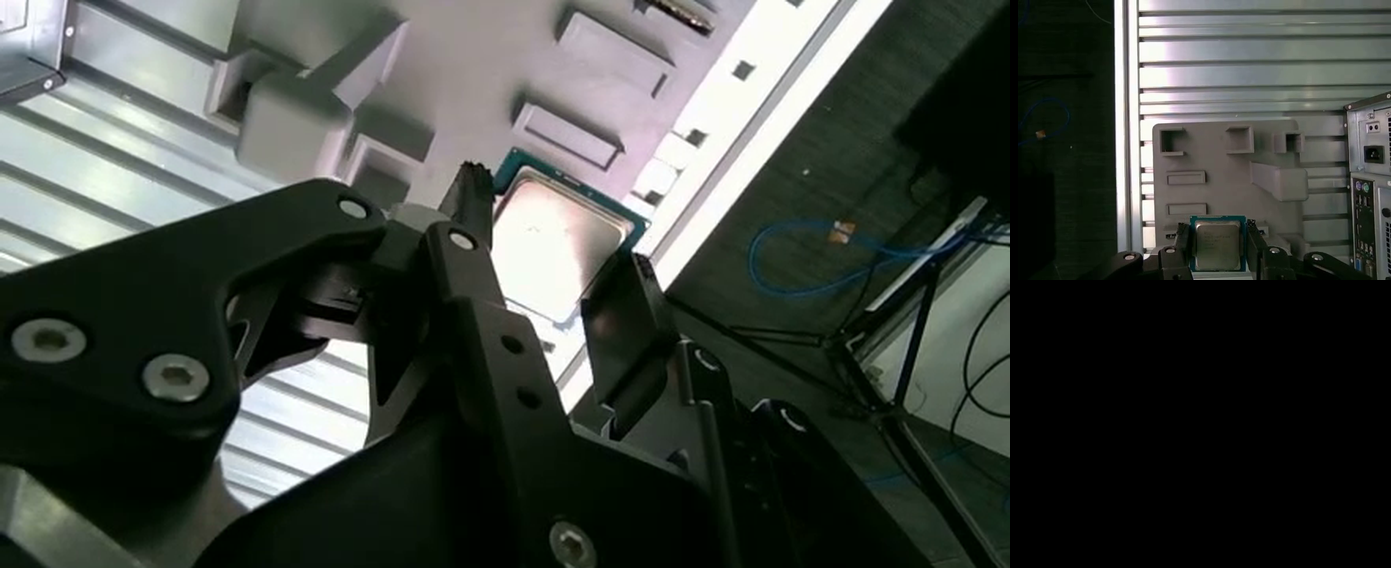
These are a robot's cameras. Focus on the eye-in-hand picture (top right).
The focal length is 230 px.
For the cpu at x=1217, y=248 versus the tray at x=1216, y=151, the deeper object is the tray.
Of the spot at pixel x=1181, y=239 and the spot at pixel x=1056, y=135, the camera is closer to the spot at pixel x=1181, y=239.
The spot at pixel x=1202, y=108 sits 35.1 centimeters from the camera.
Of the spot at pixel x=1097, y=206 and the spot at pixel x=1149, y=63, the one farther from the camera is the spot at pixel x=1097, y=206.
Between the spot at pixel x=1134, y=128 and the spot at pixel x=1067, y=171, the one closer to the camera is the spot at pixel x=1134, y=128.
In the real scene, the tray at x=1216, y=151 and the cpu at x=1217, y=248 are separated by 20.1 centimeters, point to point.
